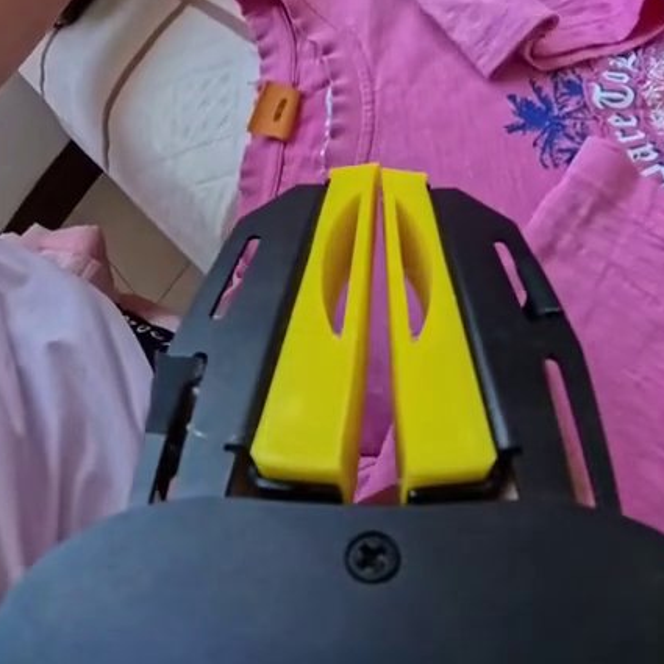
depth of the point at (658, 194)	17.5 cm
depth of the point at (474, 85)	21.7 cm
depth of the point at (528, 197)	20.2 cm
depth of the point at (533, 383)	7.1 cm
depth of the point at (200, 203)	28.2 cm
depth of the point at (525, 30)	19.5 cm
